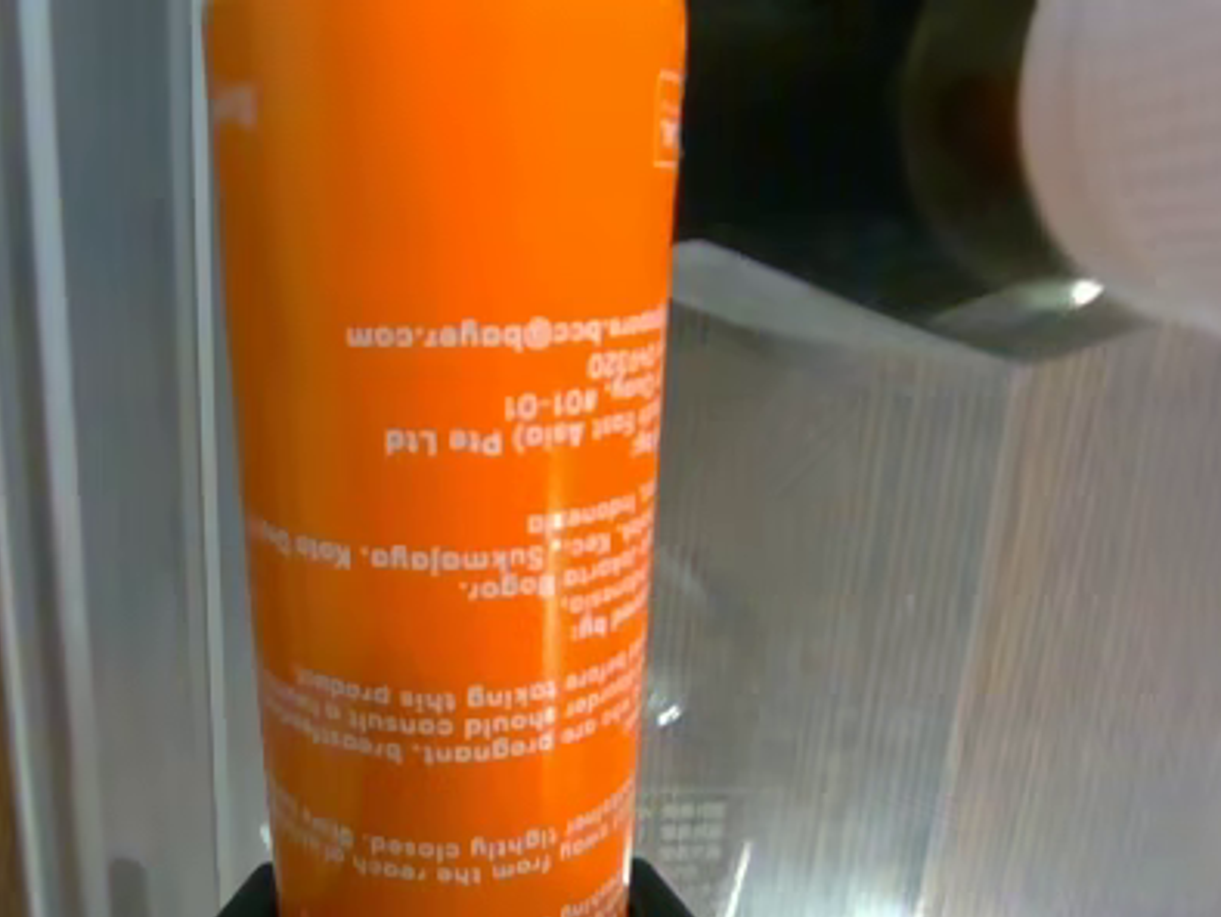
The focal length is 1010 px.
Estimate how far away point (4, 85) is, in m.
0.14
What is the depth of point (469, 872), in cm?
6.7
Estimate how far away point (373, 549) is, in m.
0.06
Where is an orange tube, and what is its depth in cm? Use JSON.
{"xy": [444, 128], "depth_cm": 5.4}
